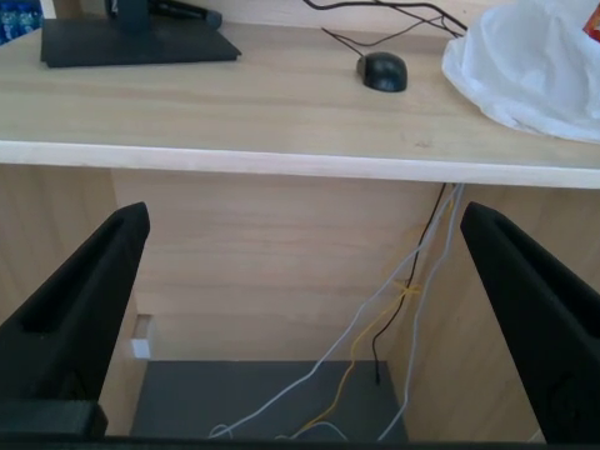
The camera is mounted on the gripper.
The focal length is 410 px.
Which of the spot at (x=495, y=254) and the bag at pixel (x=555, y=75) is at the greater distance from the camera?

The bag at pixel (x=555, y=75)

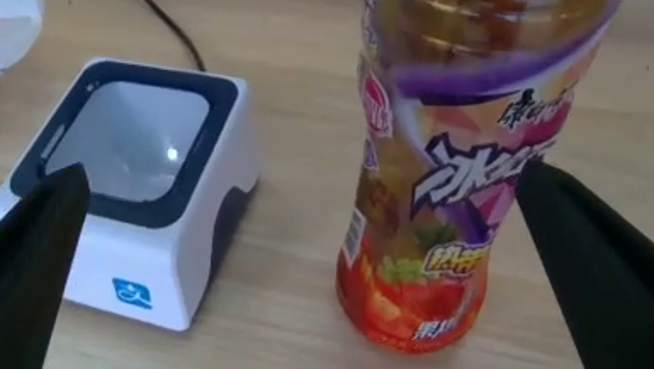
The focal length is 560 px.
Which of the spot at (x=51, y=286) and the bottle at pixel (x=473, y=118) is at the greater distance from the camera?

The bottle at pixel (x=473, y=118)

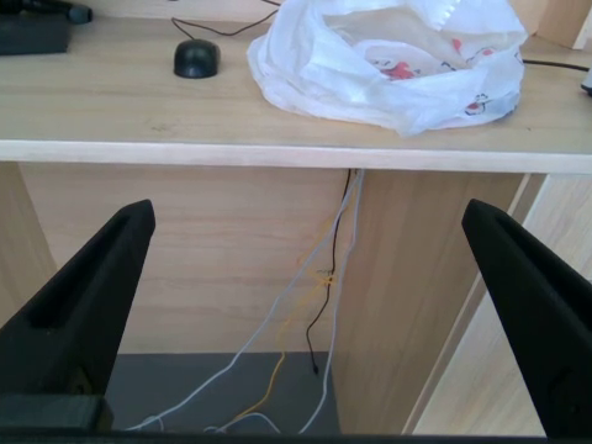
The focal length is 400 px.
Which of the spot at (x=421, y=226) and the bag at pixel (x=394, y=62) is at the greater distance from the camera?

The spot at (x=421, y=226)

